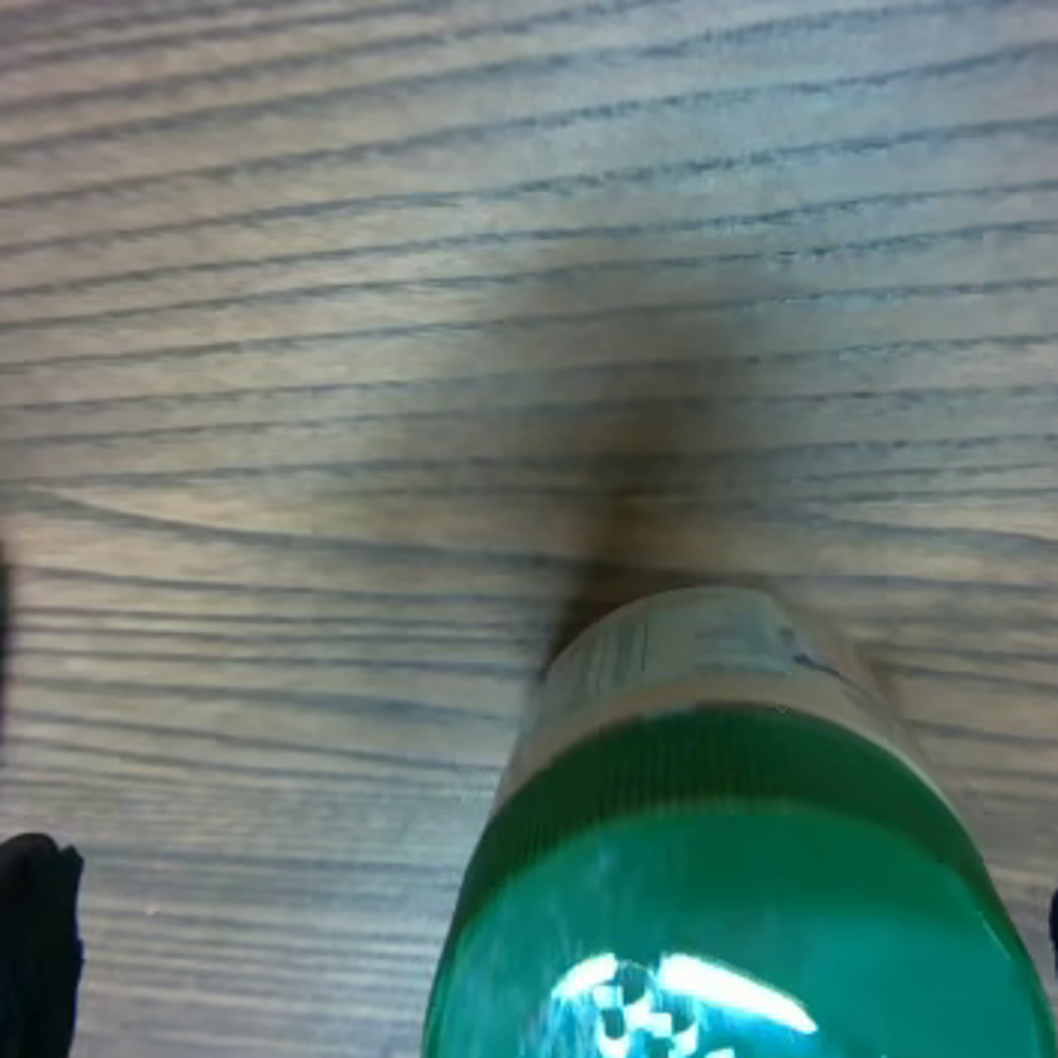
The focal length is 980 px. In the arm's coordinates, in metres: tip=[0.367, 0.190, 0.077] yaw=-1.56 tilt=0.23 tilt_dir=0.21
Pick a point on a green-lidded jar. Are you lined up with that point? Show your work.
Green-lidded jar: pixel (729, 918)
Going straight down, the gripper lands at: (588, 891)
Gap right in the image ≈ 0.012 m
Gap up in the image ≈ 0.003 m
Image right, in the arm's axes = (cos(yaw), sin(yaw)) = (cos(-1.56), sin(-1.56)) = (0.011, -1.000)
Image up, in the arm's axes = (-sin(yaw), cos(yaw)) = (1.000, 0.011)
Move = gap right × image right + gap up × image up = 0.012 × (0.011, -1.000) + 0.003 × (1.000, 0.011) = (0.003, -0.012) m
Goal = tip + move = (0.367, 0.190) + (0.003, -0.012) = (0.370, 0.178) m
Length of the move = √(0.003² + (-0.012)²) = 0.012 m
Lined up (within 0.02 m)? 0.012 < 0.02, so yes
